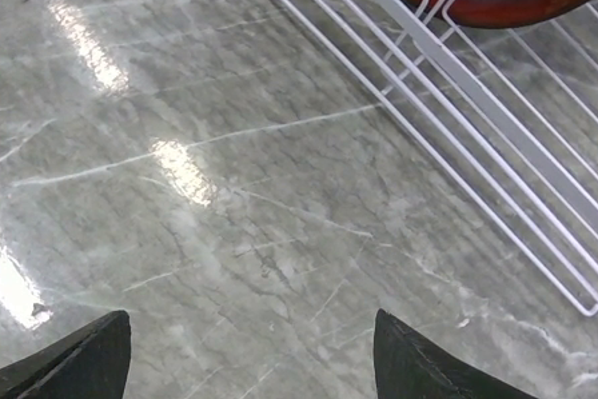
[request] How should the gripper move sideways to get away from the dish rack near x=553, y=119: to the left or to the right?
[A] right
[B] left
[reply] [B]
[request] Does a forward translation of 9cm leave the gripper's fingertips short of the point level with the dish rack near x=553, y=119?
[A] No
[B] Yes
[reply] [B]
